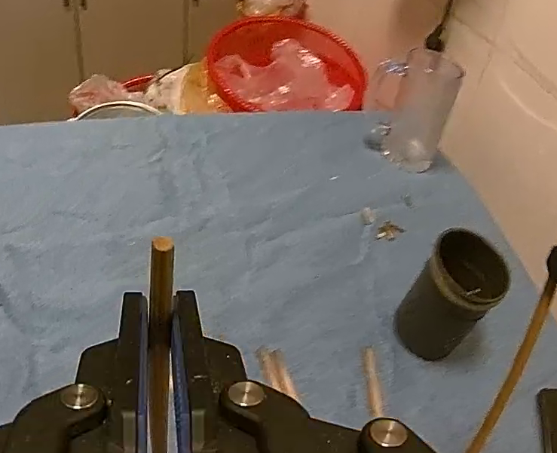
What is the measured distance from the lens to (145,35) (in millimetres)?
1410

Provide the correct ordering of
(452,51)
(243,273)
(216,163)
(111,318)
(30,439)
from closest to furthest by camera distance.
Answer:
(30,439) < (111,318) < (243,273) < (216,163) < (452,51)

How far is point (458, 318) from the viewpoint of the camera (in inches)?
14.65

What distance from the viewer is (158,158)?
1.780 feet

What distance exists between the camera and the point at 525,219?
0.656 m

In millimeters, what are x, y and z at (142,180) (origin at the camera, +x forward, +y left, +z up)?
(511, 155, 52)

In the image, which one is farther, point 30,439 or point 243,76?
point 243,76

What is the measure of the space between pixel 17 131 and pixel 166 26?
103.9 cm

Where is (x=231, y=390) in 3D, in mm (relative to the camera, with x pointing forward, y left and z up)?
(79, 7, -29)

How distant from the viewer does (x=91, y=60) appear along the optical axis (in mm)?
1415

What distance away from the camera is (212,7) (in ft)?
4.624

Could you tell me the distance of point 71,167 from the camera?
19.79 inches

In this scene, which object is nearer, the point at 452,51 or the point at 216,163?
the point at 216,163

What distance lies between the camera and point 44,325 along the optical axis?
35.9 cm

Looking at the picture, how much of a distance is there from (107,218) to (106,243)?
0.036 m

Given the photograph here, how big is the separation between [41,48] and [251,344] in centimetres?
137.9

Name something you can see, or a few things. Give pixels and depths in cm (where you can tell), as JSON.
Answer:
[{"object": "glass mug", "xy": [416, 107]}, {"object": "dark grey utensil holder", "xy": [454, 303], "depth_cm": 36.2}, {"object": "red basket", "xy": [284, 65], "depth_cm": 80.2}, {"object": "blue cloth", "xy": [152, 197], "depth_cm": 49.7}, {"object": "wooden chopstick", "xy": [160, 273]}]

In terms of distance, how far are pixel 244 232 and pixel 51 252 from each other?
0.200m
